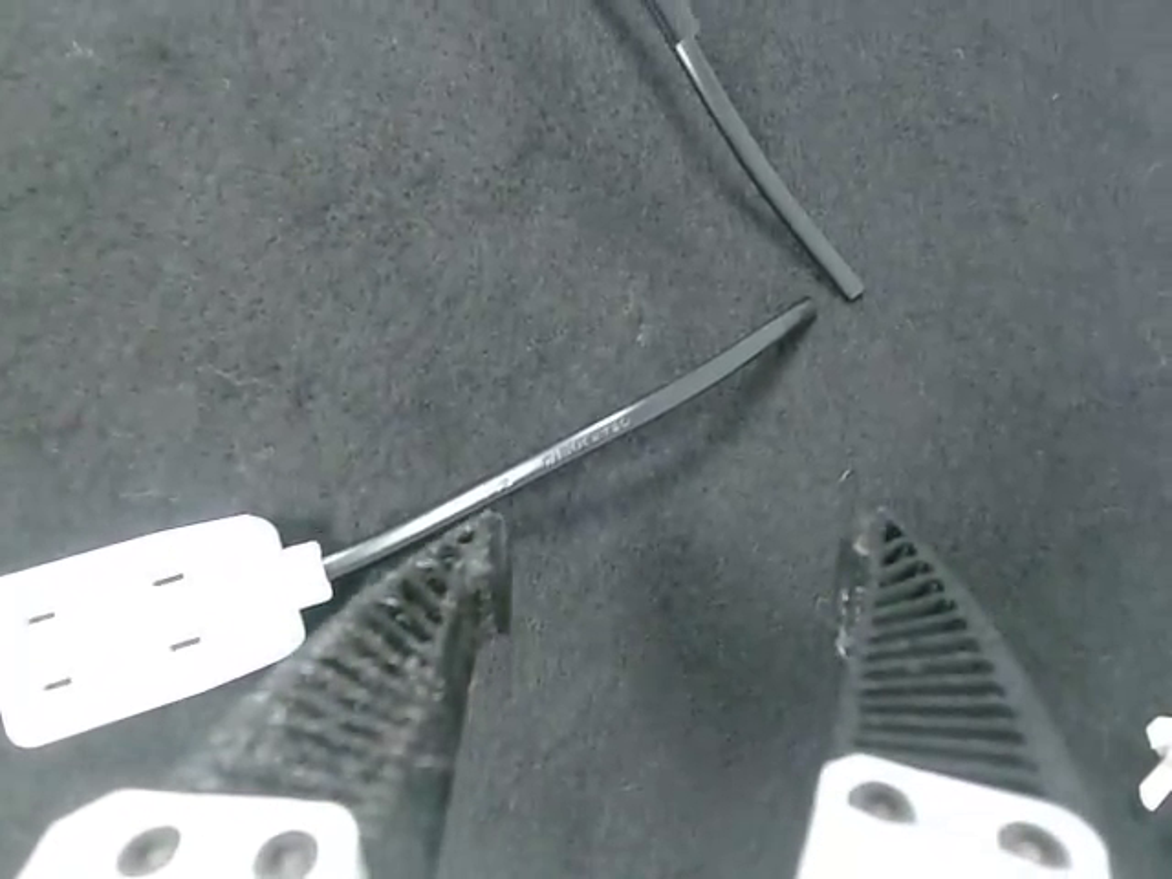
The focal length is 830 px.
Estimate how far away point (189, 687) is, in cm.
14.7
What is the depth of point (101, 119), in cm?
18.4
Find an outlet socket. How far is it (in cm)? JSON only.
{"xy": [149, 625], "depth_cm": 14.7}
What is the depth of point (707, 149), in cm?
19.9
